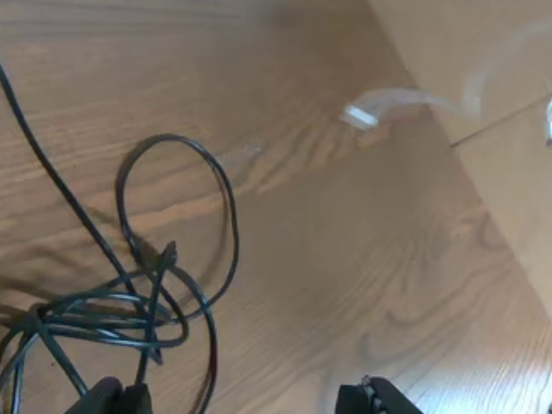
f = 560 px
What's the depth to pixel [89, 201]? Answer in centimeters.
42.0 cm

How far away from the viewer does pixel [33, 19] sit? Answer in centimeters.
45.3 cm

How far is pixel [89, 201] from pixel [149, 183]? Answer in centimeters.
6.3 cm

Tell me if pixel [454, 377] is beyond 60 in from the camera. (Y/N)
N

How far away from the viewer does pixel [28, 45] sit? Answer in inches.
17.3 in

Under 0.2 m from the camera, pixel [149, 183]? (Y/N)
N

